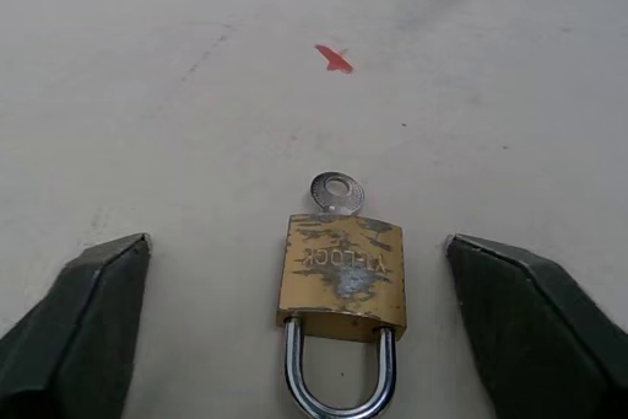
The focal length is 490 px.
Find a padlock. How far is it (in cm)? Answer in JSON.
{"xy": [342, 274], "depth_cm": 9.2}
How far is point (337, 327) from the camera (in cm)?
9.2
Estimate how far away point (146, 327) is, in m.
0.09
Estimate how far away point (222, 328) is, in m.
0.10
